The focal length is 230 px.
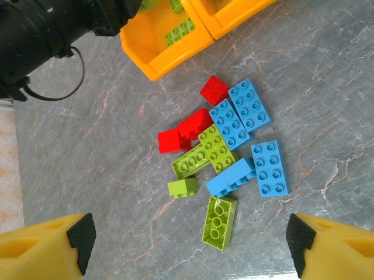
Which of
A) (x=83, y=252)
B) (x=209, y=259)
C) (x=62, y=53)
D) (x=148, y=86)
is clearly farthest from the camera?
(x=148, y=86)

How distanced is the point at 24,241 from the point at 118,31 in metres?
0.226

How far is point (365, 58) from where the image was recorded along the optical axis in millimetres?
239

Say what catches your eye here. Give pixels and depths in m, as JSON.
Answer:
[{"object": "loose legos", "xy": [225, 140], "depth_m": 0.301}]

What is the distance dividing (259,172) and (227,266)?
5.54 inches

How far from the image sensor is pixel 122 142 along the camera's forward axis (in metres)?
0.444

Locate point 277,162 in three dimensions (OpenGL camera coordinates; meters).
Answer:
(0.102, -0.029, -0.262)

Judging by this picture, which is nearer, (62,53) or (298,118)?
(62,53)

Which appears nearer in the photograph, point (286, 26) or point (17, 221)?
point (286, 26)

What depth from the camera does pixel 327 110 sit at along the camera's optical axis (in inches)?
10.05

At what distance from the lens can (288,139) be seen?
0.906 feet

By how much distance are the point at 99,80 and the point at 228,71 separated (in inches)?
12.15

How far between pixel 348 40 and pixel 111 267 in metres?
0.519

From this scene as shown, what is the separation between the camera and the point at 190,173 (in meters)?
0.344

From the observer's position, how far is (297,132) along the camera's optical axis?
0.890 ft

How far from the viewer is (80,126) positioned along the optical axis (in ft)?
1.733

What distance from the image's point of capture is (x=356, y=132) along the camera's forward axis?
23.9cm

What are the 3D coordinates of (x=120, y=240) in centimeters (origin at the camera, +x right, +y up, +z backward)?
(-12.9, -19.2, -42.7)
